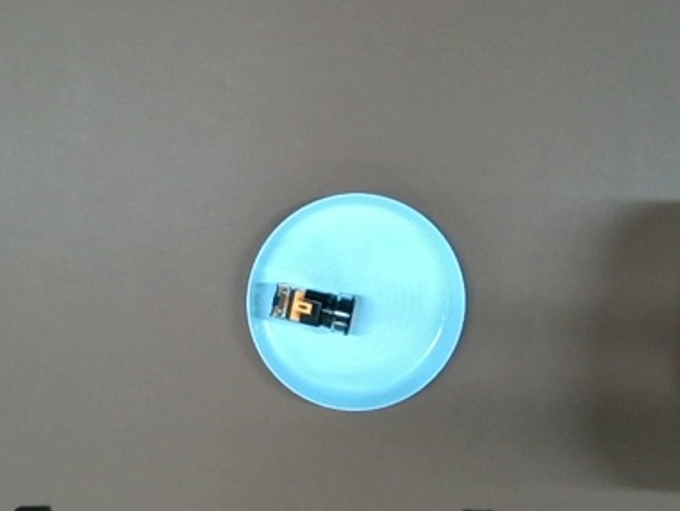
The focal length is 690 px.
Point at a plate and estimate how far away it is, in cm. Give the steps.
Location: (359, 243)
Opposite edges: (247, 301), (464, 301)
Size in the image = 464 - 247 = 217 px
Physical size ≈ 18.8 cm
Distance from the camera = focal length · physical size / size in the image = 690 · 18.8 / 217 = 59.8 cm
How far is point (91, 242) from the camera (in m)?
0.610
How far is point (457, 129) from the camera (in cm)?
60.0
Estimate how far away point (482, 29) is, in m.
0.593
